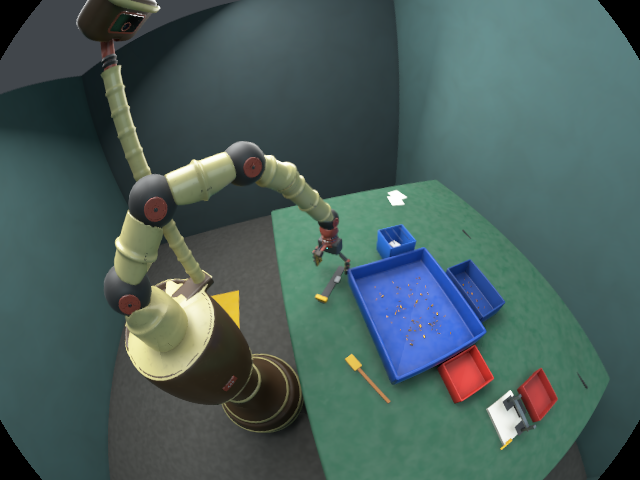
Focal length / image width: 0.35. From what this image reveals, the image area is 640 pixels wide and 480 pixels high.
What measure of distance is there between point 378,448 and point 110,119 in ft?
10.988

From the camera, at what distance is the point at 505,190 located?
1219mm

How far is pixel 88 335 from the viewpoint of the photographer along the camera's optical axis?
1.044 metres

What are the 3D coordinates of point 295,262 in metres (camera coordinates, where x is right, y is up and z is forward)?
(-0.124, -0.114, 1.113)

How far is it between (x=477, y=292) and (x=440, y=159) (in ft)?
5.130

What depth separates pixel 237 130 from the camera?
202.8 cm

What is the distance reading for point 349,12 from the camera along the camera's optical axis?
1408 millimetres

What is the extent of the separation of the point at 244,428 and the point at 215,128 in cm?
259.0

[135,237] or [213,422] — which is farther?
[213,422]

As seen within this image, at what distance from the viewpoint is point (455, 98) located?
138.0 centimetres

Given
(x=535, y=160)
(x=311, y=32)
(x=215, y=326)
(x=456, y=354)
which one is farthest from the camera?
(x=311, y=32)

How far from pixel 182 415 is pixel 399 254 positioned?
181.7 cm

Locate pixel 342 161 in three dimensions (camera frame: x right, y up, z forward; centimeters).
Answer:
(27.3, 95.4, 256.4)

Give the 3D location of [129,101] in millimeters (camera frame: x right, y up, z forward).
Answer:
(-2029, 1475, 1390)

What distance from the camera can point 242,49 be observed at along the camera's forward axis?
1.491 meters

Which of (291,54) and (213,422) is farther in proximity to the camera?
(291,54)

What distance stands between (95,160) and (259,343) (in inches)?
104.68

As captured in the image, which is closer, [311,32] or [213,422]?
[213,422]

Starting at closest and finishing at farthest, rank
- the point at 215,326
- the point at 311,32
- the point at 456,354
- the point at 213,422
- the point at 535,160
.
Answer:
the point at 215,326 < the point at 456,354 < the point at 535,160 < the point at 213,422 < the point at 311,32

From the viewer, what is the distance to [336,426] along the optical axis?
1.741ft

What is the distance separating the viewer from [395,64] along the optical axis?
6.155 ft

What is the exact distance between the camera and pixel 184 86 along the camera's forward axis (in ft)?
5.083

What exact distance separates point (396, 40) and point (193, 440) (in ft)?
13.446
